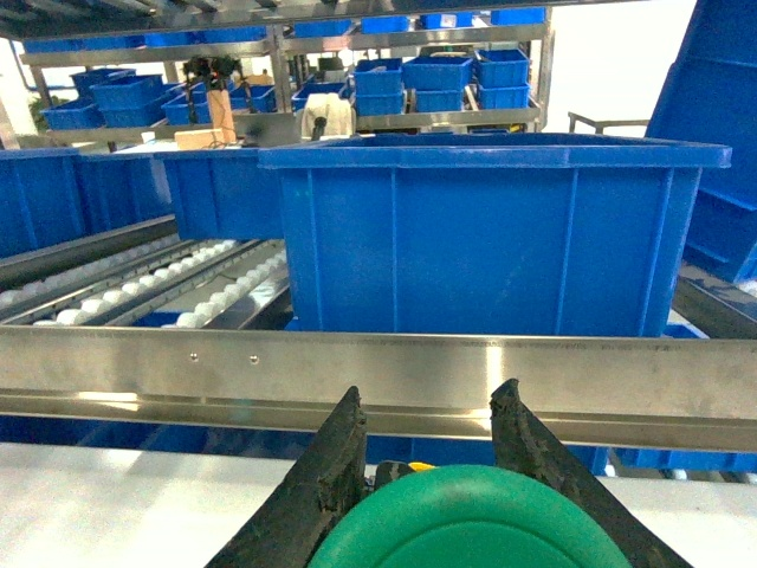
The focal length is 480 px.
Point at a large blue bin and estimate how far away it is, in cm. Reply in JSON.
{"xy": [485, 236], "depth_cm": 37.3}
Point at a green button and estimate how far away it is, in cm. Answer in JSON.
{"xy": [473, 521], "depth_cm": 6.6}
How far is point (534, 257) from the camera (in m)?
0.374
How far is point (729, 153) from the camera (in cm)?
33.3
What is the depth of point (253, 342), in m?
0.405
